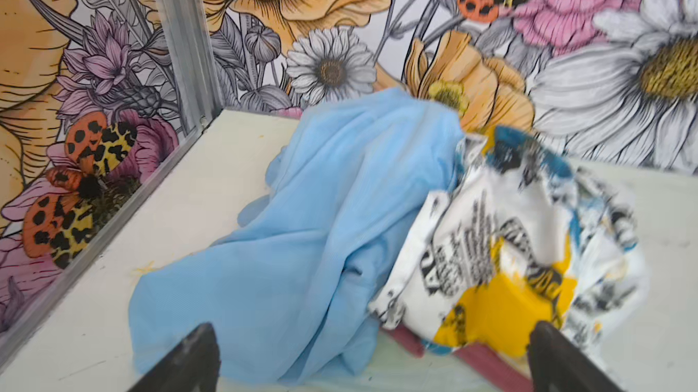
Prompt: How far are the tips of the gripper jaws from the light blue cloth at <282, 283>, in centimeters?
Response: From the end effector fingertips to the light blue cloth at <282, 283> it is 19.2cm.

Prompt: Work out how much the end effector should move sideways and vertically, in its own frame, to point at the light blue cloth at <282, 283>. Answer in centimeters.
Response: Aligning the claw with the light blue cloth at <282, 283> in the gripper's frame takes 7.0cm left and 11.8cm down.

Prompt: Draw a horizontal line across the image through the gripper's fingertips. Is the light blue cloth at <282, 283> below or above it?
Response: The light blue cloth at <282, 283> appears above the gripper's fingertips in the image.

